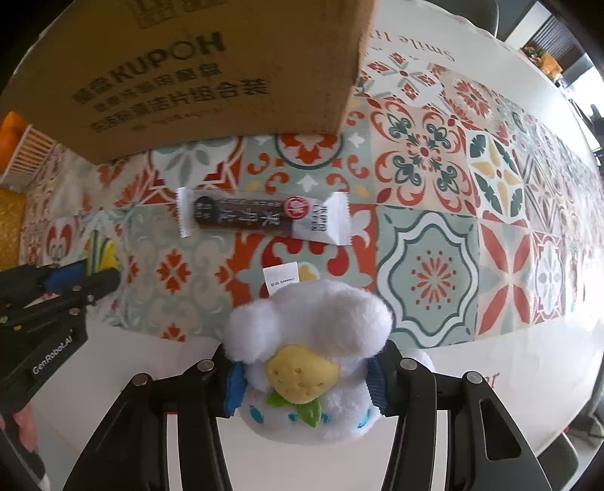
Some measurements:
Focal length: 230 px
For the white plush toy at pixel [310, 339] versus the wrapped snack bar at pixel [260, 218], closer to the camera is the white plush toy.
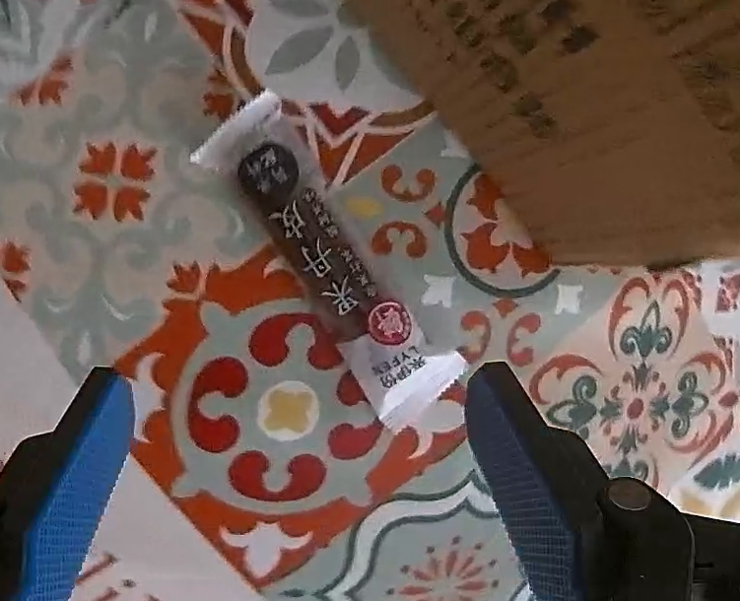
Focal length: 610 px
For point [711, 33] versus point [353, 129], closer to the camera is point [711, 33].
